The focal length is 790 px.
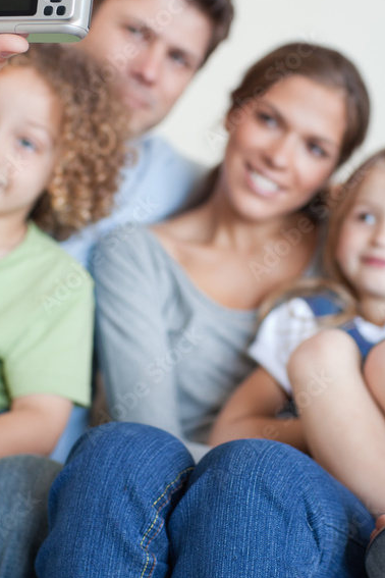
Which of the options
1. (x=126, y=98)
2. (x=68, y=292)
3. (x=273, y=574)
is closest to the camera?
(x=273, y=574)

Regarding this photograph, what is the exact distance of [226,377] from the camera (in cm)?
127

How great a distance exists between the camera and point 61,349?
1.14 meters

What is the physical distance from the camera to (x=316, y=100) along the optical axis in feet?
4.26

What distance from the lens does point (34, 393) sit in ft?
3.61

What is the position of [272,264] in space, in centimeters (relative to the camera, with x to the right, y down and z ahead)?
(14, -4, 137)

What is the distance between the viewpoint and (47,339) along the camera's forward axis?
1.14m

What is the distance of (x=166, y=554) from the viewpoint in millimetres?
746

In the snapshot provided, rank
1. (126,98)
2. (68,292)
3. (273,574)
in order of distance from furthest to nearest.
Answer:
1. (126,98)
2. (68,292)
3. (273,574)

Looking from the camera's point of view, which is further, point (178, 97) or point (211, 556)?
point (178, 97)

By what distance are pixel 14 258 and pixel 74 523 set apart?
557mm

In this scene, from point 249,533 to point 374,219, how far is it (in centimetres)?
70

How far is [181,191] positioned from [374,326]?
47cm

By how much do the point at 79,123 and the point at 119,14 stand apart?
33 centimetres

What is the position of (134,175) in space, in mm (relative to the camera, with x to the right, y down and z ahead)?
(-105, -206, 1421)

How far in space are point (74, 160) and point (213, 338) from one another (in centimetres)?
36

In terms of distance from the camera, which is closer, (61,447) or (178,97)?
(61,447)

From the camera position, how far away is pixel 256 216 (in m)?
1.32

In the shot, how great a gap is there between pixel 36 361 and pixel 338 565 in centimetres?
53

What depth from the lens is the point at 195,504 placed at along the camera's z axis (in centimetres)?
74

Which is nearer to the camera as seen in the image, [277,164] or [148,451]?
[148,451]

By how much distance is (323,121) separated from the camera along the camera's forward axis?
1.29m

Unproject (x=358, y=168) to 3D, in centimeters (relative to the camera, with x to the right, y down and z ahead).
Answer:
(28, -21, 134)
